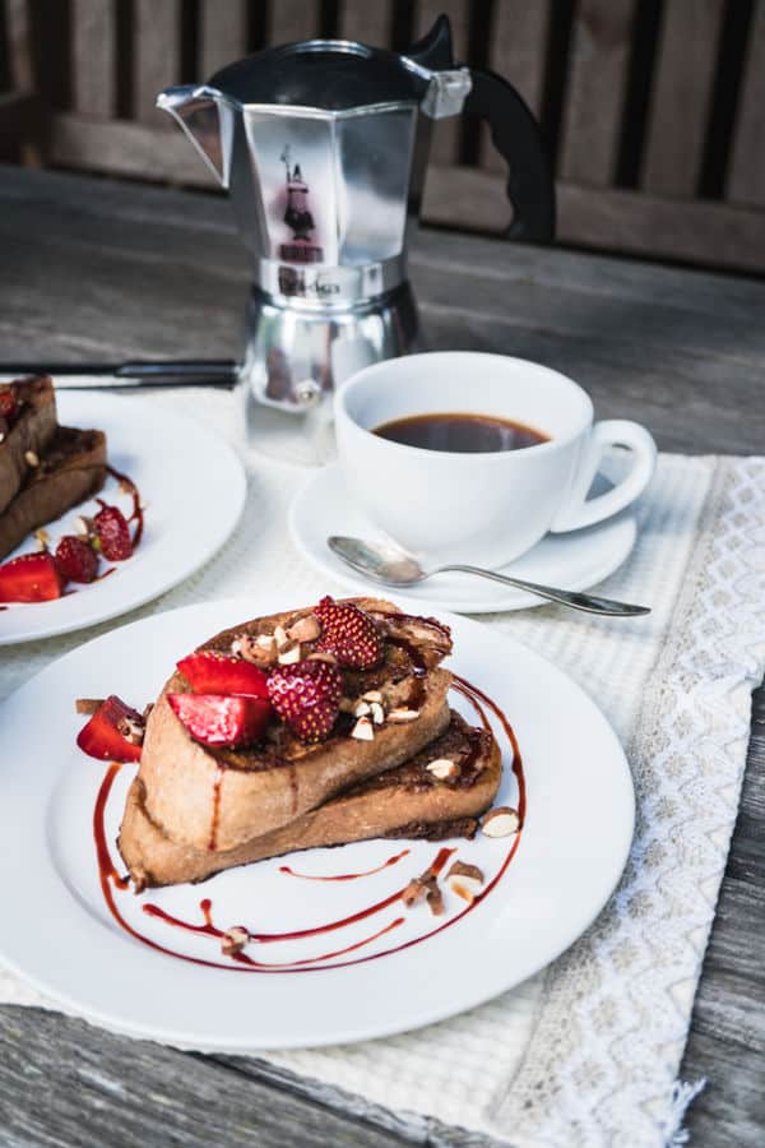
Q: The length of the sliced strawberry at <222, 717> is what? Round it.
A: approximately 3 cm
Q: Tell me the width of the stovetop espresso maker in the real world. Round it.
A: approximately 19 cm
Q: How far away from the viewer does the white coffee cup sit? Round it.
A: approximately 77 cm
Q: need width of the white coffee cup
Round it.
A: approximately 9 cm
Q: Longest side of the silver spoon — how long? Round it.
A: approximately 14 cm
